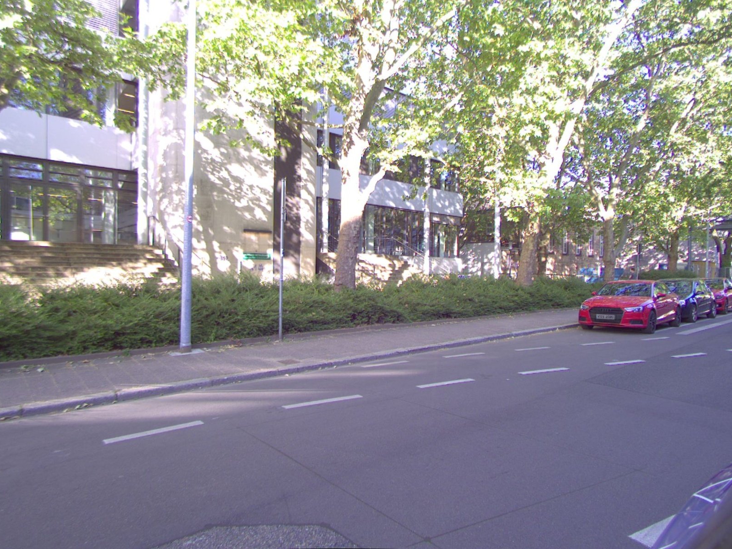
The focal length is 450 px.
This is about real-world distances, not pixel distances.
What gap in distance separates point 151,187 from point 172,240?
231cm

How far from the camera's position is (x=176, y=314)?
8.38 meters

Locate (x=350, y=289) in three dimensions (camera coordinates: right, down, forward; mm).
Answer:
(-408, 366, 11279)

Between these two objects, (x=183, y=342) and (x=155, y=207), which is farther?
(x=155, y=207)

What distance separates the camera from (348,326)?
34.9ft

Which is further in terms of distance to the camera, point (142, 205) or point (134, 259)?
point (142, 205)

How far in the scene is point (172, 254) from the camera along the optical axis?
16209mm

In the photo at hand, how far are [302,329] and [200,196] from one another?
888 cm

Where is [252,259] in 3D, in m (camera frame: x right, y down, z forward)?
(-4.51, -0.58, 17.74)

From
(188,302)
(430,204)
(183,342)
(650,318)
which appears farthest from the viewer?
(430,204)

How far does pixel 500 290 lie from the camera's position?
1604 cm

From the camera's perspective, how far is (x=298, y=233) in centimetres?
1922

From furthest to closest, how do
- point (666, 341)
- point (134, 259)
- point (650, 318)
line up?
point (134, 259), point (650, 318), point (666, 341)

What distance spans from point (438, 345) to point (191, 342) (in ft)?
16.2

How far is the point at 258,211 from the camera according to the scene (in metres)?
17.9

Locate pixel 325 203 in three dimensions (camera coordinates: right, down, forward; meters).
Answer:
(-1.96, -3.24, 21.38)

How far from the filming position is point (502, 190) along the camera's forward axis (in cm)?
1794

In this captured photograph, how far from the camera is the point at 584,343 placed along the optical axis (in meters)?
10.3

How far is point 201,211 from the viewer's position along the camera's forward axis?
1631cm

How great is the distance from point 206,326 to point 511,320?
9.05 metres

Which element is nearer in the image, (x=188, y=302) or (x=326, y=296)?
(x=188, y=302)

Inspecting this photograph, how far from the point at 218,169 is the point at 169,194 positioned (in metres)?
2.00

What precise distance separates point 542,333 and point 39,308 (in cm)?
1099
